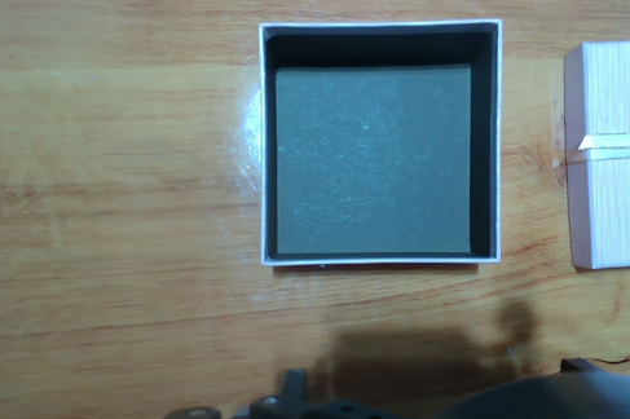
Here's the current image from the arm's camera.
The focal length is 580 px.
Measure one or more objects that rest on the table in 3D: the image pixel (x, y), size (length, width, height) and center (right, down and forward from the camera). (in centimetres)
1. open square box: [380, 144]; [15.0, 15.0, 6.3]; [4.0, -3.9, 39.5] cm

